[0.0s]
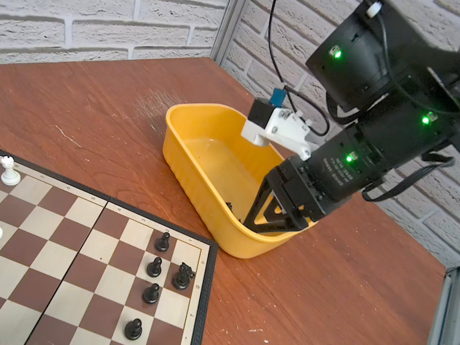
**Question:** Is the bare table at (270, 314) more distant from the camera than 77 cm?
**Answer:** no

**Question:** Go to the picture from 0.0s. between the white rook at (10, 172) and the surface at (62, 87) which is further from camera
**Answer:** the surface at (62, 87)

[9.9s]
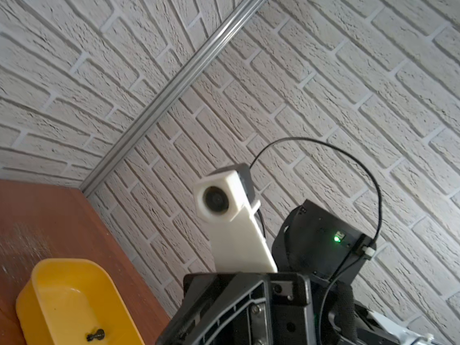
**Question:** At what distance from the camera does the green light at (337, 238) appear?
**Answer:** 25.2 cm

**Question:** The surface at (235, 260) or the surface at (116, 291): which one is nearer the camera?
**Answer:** the surface at (235, 260)

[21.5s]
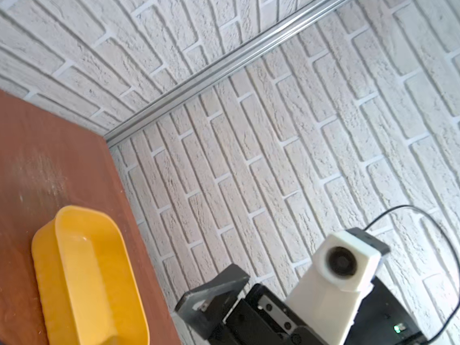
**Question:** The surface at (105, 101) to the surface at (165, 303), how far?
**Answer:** 50.5 cm

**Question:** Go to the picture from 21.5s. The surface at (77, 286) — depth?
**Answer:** 41.2 cm

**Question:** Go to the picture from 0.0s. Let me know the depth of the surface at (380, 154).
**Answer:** 27.4 cm

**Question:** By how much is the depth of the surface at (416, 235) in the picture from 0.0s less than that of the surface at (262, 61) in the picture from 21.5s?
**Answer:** 11.3 cm

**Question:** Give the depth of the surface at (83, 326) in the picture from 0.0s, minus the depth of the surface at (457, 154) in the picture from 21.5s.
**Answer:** -46.1 cm

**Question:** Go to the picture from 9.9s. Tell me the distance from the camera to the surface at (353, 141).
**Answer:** 70.9 cm

